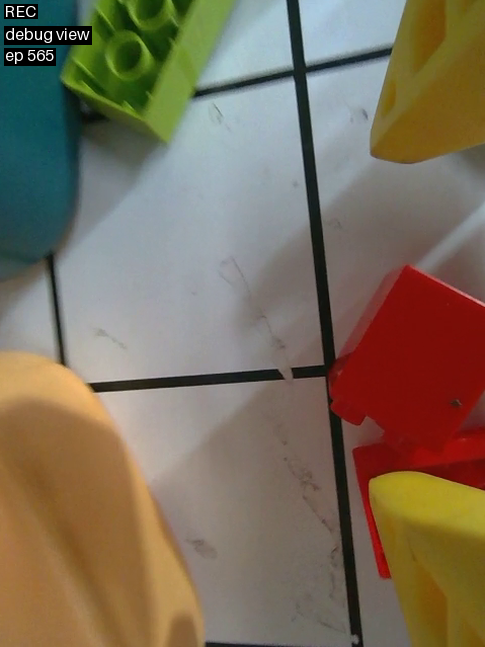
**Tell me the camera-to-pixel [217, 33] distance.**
13.1 cm

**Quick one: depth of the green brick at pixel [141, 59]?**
12.2 cm

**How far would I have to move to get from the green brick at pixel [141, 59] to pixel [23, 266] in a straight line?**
8.0 cm

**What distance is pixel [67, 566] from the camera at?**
8.4 cm

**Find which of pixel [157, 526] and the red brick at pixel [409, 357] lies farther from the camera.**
pixel [157, 526]

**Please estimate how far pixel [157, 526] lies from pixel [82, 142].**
13.9 cm

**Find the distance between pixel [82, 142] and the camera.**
14.7 cm

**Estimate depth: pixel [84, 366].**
15.1 cm

